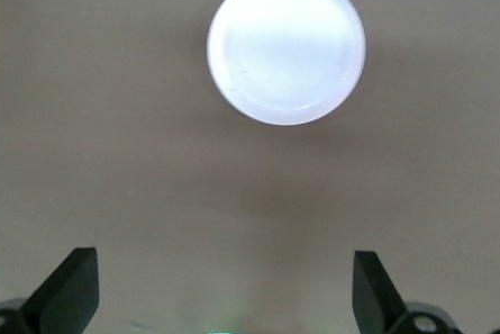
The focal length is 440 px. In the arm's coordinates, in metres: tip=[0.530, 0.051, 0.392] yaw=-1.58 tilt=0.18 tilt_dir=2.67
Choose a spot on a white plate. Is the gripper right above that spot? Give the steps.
White plate: at (287, 48)
Spot straight below the gripper: (272, 64)
Offset right in the picture ≈ 0.018 m
Offset up in the picture ≈ 0.019 m
Picture right, in the arm's axes = (cos(yaw), sin(yaw)) = (cos(-1.58), sin(-1.58)) = (-0.009, -1.000)
Picture up, in the arm's axes = (-sin(yaw), cos(yaw)) = (1.000, -0.009)
Move = offset right × picture right + offset up × picture up = 0.018 × (-0.009, -1.000) + 0.019 × (1.000, -0.009) = (0.019, -0.018) m
New position = tip + move = (0.530, 0.051) + (0.019, -0.018) = (0.549, 0.033) m
Length of the move = √(0.019² + (-0.018)²) = 0.026 m
Lined up (within 0.02 m)? 0.026 ≥ 0.02, so no
